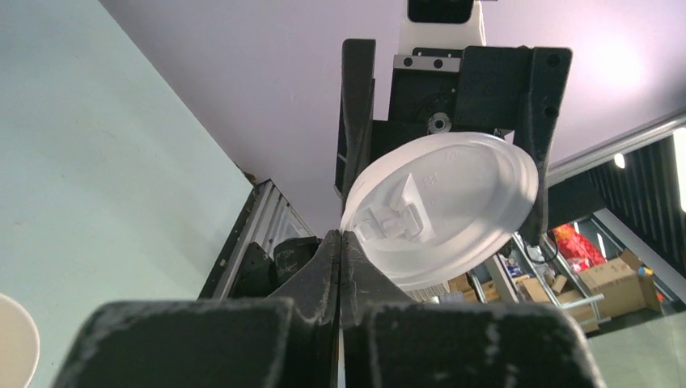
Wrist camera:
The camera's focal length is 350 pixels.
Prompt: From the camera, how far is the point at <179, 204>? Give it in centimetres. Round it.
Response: It's 54 cm away.

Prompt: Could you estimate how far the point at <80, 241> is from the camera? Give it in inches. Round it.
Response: It's roughly 15 in from the lens.

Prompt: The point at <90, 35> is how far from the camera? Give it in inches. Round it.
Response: I'd estimate 21 in.

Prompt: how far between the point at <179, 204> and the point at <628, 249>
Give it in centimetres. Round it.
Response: That's roughly 434 cm.

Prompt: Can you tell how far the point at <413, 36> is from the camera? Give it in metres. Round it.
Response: Around 0.24 m.

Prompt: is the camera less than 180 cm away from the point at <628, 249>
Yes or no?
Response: No.

